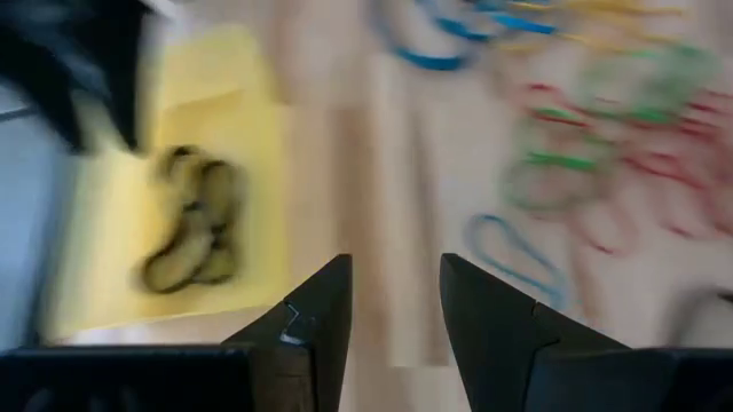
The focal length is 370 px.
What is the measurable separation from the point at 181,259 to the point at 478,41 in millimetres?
345

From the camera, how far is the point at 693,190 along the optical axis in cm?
25.3

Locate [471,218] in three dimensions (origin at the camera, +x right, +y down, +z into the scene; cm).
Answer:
(8.1, 0.7, 29.3)

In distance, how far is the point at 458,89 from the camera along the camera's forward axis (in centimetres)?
32.6

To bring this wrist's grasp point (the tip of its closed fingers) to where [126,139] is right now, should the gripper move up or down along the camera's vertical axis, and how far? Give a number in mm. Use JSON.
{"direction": "up", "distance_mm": 63}

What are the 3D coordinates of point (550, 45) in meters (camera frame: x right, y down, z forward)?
(0.154, -0.139, 0.313)

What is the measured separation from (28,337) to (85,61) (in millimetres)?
322

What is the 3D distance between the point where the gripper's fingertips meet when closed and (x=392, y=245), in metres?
0.197

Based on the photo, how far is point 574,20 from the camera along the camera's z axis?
31.2cm

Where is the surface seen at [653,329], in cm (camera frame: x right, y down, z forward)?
(18.5, 7.8, 23.9)

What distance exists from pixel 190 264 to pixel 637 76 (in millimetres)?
415

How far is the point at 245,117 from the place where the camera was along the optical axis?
38.6cm

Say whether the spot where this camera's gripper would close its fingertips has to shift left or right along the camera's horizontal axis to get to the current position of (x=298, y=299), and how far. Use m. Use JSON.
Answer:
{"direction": "left", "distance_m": 0.024}

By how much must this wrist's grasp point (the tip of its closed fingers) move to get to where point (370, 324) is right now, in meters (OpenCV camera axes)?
(-0.009, 0.073, 0.184)

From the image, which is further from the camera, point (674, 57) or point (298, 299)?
point (674, 57)

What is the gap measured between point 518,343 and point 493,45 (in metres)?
0.326

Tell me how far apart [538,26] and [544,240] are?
0.189 meters

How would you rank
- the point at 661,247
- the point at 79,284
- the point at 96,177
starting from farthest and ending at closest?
the point at 96,177
the point at 79,284
the point at 661,247

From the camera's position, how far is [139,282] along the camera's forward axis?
1.189ft

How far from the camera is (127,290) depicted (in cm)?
36.4

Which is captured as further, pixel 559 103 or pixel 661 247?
pixel 559 103

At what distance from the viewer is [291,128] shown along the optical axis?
0.368 meters

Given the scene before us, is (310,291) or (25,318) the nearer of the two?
(310,291)

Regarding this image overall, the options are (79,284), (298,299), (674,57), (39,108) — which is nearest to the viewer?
(298,299)

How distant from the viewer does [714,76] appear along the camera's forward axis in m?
0.269

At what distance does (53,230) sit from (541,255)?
1.617 ft

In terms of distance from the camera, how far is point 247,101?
15.45 inches
